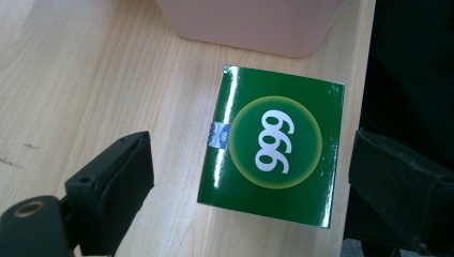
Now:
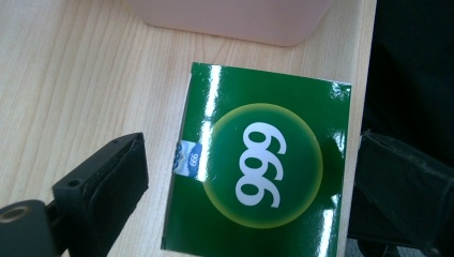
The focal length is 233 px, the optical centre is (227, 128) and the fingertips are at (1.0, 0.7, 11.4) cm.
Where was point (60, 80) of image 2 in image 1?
[107, 81]
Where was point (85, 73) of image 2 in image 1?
[127, 75]
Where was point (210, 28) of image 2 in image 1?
[232, 41]
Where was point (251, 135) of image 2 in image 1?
[268, 119]
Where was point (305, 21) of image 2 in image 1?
[311, 37]
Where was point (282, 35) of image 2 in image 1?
[292, 47]
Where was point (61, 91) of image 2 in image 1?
[107, 90]
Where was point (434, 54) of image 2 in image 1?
[421, 67]
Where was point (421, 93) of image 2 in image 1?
[411, 100]
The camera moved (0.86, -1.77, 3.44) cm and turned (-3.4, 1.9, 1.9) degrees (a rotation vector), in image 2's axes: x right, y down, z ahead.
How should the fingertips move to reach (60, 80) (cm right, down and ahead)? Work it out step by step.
In image 1: (107, 81)
Lens distortion: small
Without the rotation = (107, 81) rotated by (3.4, -1.9, -1.9) degrees = (94, 70)
Disparity in x = 94 - 60 = 34 px
Pixels from centre = 94 - 227 = -133 px
Depth = (focal length * move right - pixels from centre * move ahead) / disparity = (233 * 0.86 - (-133) * 3.44) / 34 = (200.38 - (-457.52)) / 34 = 657.9 / 34 = 19.3 cm
Right of the camera = (x - centre x) * depth / focal length = (60 - 227) * 19.3 / 233 = -13.8 cm
Down from the camera = (y - centre y) * depth / focal length = (80 - 128) * 19.3 / 233 = -4.0 cm
From the fingertips = (right, down, depth) - fingertips = (-13.8, -4.0, 19.3) - (1.0, 0.7, 11.4) = (-14.8, -4.7, 7.9) cm
Between the fingers? no
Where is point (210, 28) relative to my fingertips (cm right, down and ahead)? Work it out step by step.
In image 1: (232, 41)
Lens distortion: small, but the point shifts too little to triangulate reliably
Depth by eye ~ 18.0 cm
Right of the camera = (x - centre x) * depth / focal length = (210 - 227) * 18.0 / 233 = -1.3 cm
Down from the camera = (y - centre y) * depth / focal length = (28 - 128) * 18.0 / 233 = -7.7 cm
From the fingertips = (right, down, depth) - fingertips = (-1.3, -7.7, 18.0) - (1.0, 0.7, 11.4) = (-2.3, -8.4, 6.6) cm
Between the fingers? no
